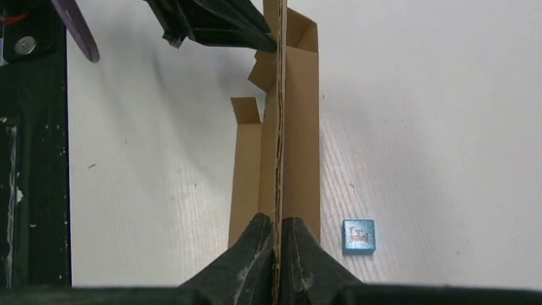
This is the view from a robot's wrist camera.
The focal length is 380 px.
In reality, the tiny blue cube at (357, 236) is 3cm wide.
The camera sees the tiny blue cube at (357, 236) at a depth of 35cm.
